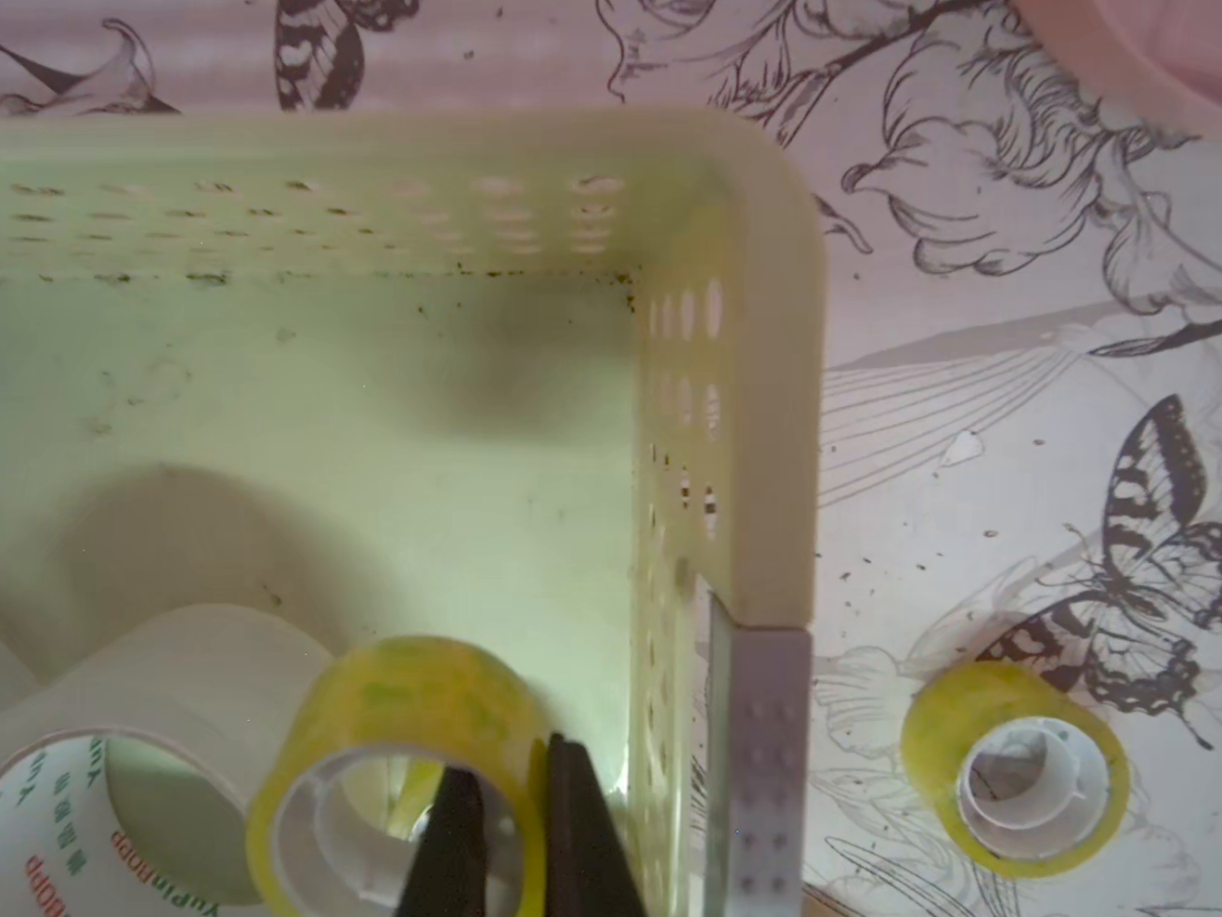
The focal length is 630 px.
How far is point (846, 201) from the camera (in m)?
0.159
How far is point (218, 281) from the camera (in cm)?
17.1
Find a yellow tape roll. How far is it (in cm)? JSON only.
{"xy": [1015, 763], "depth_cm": 17.2}
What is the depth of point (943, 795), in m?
0.158
